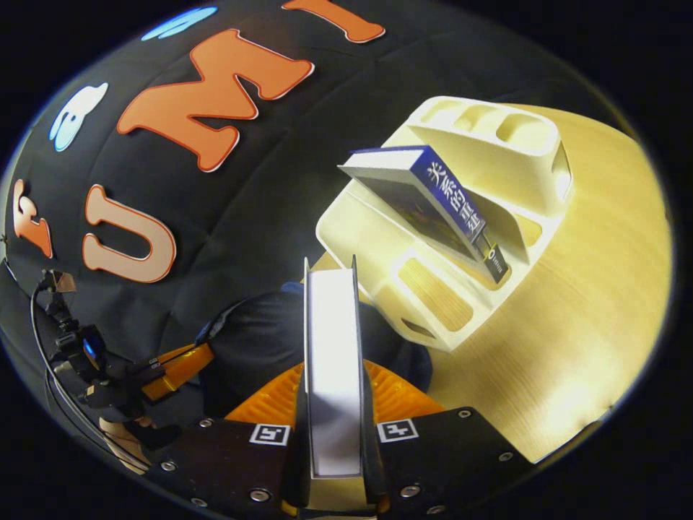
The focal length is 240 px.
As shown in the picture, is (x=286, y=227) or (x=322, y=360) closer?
(x=322, y=360)

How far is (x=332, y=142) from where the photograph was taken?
0.478 metres

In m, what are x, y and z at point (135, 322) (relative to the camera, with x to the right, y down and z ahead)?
(-0.706, 0.238, 0.512)

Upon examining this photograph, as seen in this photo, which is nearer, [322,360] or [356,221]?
[322,360]

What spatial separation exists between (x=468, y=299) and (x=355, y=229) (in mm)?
226

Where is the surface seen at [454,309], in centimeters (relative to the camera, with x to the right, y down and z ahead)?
(17.6, 8.8, 33.9)

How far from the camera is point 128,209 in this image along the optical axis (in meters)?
0.340

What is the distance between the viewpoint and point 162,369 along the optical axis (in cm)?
16.5

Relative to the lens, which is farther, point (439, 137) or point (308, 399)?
point (439, 137)

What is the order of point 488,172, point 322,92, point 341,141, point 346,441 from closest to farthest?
point 346,441
point 488,172
point 322,92
point 341,141

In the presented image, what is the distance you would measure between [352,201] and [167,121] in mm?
422

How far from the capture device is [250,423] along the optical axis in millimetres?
62

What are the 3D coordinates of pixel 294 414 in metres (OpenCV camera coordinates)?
(-0.021, 0.077, 0.079)

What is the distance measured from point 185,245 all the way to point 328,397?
0.546 m

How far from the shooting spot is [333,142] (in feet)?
1.570

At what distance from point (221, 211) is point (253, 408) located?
0.500 meters

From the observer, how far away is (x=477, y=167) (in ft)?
0.967

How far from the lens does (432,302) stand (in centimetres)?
37.1

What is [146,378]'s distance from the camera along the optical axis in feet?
0.460

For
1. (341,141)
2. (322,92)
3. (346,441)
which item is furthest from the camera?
(341,141)

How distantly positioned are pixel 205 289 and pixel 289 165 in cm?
44.7

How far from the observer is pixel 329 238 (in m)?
0.365
